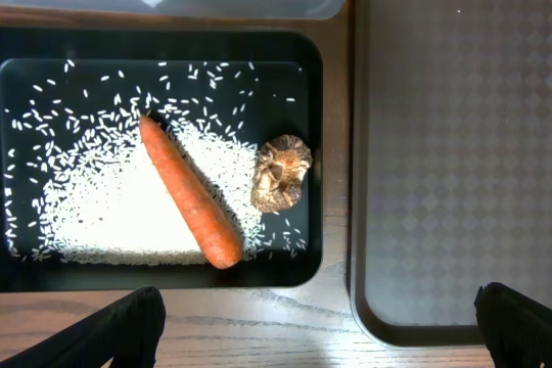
Q: how far do my fingers have to go to hit the black tray at pixel (x=283, y=50), each way
Give it in centimetres.
A: left 3.0, up 5.2 and forward 21.5
Q: How much does the wrist need to advance for the fingertips to be even with the orange carrot at pixel (x=215, y=235)? Give it in centimetres. Number only.
A: 13.9
Q: In order to align with the orange carrot at pixel (x=215, y=235), should the arm translate left or right?
A: left
